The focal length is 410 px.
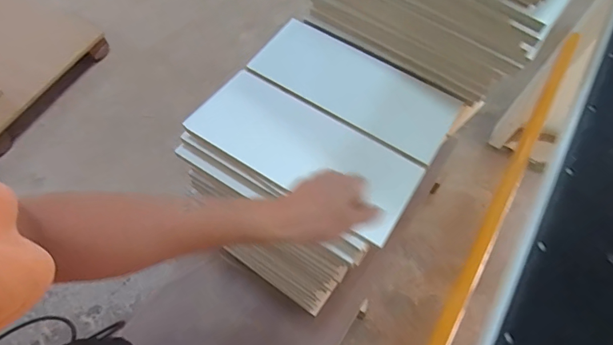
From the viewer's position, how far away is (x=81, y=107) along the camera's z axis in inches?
69.99

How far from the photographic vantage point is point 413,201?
1454 millimetres

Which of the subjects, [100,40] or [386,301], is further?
[100,40]

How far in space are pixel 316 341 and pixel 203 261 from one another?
446 mm

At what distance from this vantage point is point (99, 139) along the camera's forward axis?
1.83 m

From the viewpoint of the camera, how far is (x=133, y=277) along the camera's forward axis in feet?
4.62

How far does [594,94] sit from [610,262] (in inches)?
10.77

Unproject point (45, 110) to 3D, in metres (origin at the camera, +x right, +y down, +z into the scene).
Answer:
(-1.144, -0.271, 1.779)

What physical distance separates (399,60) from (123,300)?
1194mm

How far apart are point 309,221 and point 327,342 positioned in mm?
931

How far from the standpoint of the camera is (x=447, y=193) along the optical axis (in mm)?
1591

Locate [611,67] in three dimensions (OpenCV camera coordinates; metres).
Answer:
(0.486, -0.167, 0.644)

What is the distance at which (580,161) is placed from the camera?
1.874 ft

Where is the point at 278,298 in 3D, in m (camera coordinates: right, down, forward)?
(-0.086, 0.389, 1.255)

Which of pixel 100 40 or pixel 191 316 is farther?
pixel 100 40

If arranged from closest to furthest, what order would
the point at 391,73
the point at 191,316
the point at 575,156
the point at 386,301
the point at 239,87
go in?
1. the point at 575,156
2. the point at 239,87
3. the point at 391,73
4. the point at 191,316
5. the point at 386,301

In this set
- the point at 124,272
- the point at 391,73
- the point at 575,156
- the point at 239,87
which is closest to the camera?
the point at 124,272

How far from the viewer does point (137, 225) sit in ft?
1.17

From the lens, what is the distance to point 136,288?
140.4 cm

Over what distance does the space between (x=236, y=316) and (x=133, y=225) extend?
0.98 meters

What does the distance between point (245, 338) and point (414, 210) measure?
71.1 cm

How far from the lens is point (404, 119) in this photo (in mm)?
914

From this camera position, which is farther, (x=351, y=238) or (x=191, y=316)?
(x=191, y=316)
